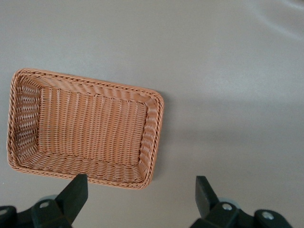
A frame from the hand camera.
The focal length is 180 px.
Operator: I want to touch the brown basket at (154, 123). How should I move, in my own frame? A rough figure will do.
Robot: Should be 0 inches right, 1 inch up and 11 inches forward.
